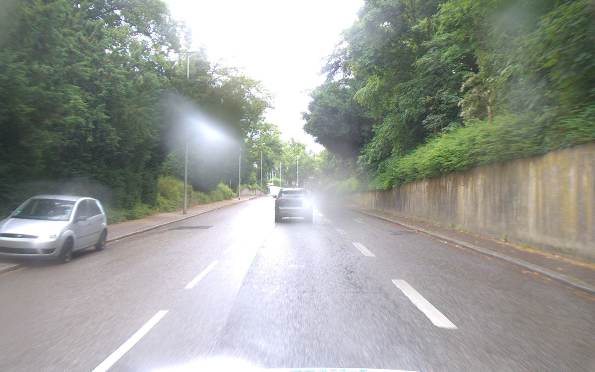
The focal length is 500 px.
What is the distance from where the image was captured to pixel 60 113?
47.7ft

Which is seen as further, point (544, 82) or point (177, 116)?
point (177, 116)

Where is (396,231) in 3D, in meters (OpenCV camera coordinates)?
(3.73, 1.82, 19.86)

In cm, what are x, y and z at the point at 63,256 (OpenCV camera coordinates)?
(-542, 159, 1134)

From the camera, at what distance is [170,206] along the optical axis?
34.1m

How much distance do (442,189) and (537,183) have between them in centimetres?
832

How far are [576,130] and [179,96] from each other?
23635mm

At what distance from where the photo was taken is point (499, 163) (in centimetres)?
1492

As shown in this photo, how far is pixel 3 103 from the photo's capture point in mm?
12499

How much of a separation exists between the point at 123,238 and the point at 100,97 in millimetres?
5109

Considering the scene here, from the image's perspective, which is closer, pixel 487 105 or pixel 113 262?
pixel 113 262

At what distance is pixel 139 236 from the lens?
1923cm

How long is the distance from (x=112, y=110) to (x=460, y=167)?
46.2 feet

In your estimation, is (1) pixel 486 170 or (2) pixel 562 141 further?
(1) pixel 486 170

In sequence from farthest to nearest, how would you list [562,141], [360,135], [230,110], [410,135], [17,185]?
[230,110] > [360,135] > [410,135] > [17,185] > [562,141]

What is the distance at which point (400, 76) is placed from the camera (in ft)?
93.0

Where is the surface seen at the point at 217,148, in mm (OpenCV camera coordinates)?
(-8405, -3271, 49745)

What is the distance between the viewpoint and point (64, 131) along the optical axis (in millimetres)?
14837

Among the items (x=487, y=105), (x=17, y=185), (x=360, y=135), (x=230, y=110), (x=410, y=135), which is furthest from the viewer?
(x=230, y=110)

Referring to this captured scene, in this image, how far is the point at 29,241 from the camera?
1095 cm

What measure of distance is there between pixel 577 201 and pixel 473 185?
6.57 m

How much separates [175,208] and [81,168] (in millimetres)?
15561

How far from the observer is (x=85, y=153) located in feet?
63.6
